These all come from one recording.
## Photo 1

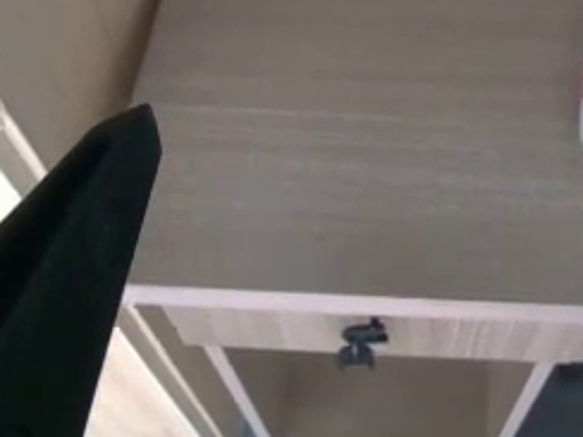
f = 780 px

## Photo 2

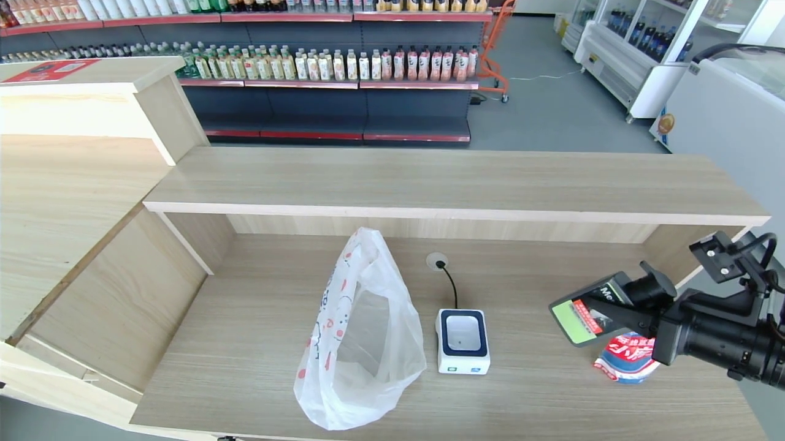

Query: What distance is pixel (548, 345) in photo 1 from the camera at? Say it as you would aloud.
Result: five hundred fifty-three millimetres
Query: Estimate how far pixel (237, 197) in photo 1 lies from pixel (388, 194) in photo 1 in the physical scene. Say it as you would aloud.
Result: ninety-four millimetres
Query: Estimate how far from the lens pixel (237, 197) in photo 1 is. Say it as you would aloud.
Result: five hundred eight millimetres
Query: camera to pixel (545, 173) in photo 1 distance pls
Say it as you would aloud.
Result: four hundred ninety-nine millimetres
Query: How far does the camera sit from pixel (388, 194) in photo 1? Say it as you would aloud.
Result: five hundred millimetres
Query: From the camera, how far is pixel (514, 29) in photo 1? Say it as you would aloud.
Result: five hundred sixty-one millimetres
